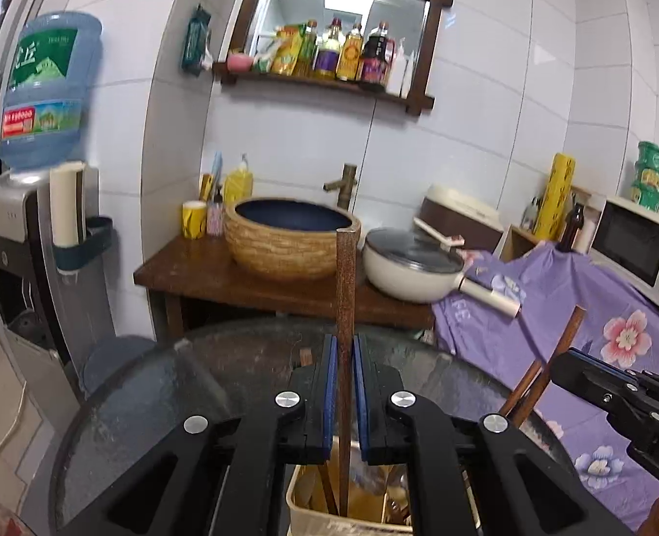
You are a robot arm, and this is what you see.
point x=310, y=520 camera range	0.15 m
depth difference (point x=458, y=275 farther than point x=95, y=236)	0.18 m
nearest to cam (point x=523, y=254|point x=188, y=204)	point x=188, y=204
more remote of point x=180, y=189 and point x=415, y=327	point x=180, y=189
